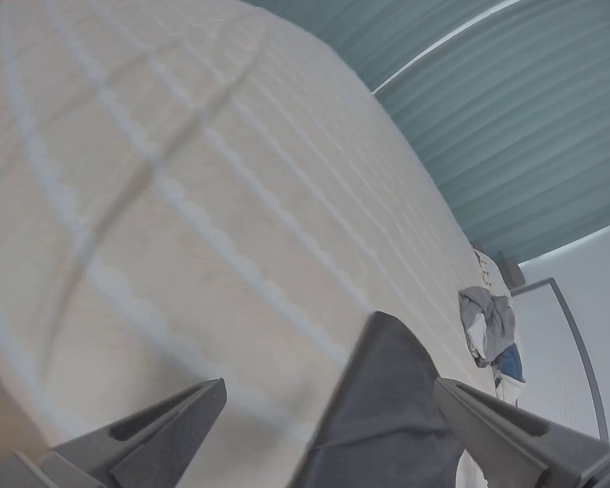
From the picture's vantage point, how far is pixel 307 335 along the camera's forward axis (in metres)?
0.185

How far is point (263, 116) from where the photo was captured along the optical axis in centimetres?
28.9

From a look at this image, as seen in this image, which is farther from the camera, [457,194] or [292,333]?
[457,194]

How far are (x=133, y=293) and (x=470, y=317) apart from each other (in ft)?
2.242

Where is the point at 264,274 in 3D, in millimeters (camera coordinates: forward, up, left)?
(186, -25, 34)

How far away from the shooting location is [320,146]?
35.5 cm

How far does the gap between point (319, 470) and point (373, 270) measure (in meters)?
0.238

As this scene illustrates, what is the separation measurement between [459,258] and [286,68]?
0.857 m

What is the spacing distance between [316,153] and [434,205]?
0.713m

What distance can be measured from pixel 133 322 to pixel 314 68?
737 mm

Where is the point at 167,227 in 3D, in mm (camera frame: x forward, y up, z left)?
(150, 14, 97)

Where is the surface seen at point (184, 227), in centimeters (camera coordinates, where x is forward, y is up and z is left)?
(15.9, 1.4, 8.8)

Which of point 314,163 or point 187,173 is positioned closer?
point 187,173

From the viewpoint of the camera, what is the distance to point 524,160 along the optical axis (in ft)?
3.503

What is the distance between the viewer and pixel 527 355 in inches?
31.72

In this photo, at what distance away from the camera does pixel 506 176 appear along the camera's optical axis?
3.880 feet

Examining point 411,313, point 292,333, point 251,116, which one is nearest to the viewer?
point 292,333

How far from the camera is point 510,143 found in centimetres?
107.5

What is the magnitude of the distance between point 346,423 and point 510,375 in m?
0.831

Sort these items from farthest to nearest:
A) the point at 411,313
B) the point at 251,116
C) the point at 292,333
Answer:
the point at 411,313
the point at 251,116
the point at 292,333

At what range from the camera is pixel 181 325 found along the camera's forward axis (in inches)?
5.02

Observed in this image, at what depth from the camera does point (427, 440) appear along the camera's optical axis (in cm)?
19.3

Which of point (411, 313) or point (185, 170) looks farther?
point (411, 313)
